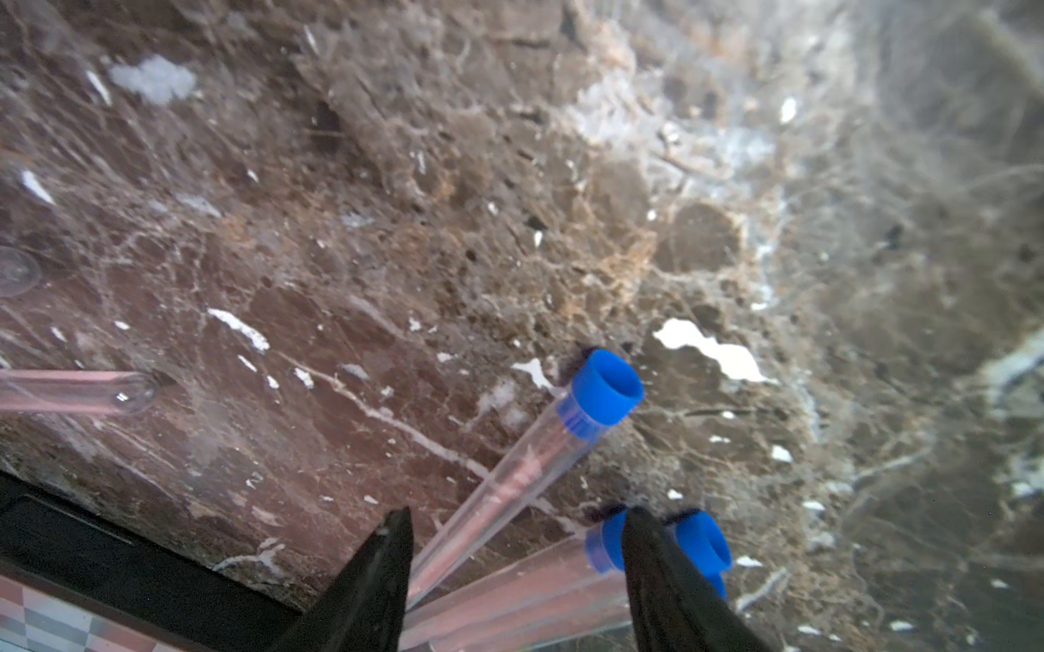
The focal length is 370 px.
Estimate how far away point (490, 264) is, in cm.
9.0
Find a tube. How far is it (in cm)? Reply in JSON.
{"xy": [578, 569], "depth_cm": 14.0}
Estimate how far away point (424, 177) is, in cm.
8.1
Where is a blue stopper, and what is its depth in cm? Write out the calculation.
Pixel: (607, 388)
Endpoints: (583, 366), (630, 411)
Size in the image = √((630 − 583)² + (411 − 366)²) = 65 px
Real size ≈ 1.5 cm
Distance from the camera = focal length × real size / size in the image = 370 × 1.5 / 65 = 8.5 cm
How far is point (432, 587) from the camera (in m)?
0.173
